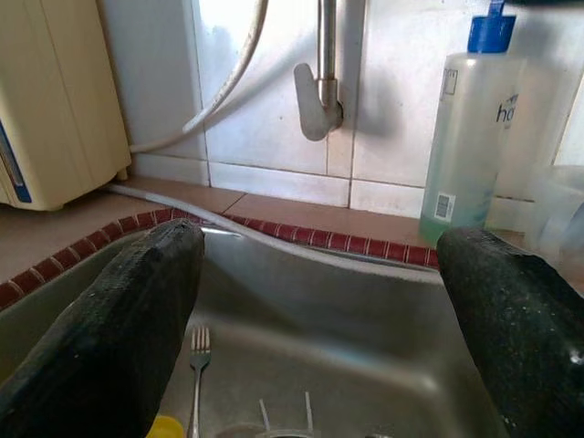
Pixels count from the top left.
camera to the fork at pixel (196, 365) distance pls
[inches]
Looking through the camera, the fork at pixel (196, 365) is about 16.7 in away.
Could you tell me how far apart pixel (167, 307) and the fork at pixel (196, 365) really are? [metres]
From pixel (167, 307) to the fork at pixel (196, 365) it is 0.394 m.
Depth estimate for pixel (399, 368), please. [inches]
Relative to the camera, pixel (399, 368) sits at a depth of 15.2 in.
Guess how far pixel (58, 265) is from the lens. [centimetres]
In this image, the depth of pixel (58, 265) is roughly 34.9 cm.
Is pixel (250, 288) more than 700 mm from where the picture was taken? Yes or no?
No
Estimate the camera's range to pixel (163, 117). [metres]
In camera coordinates, pixel (163, 117) has a depth of 0.489 m.
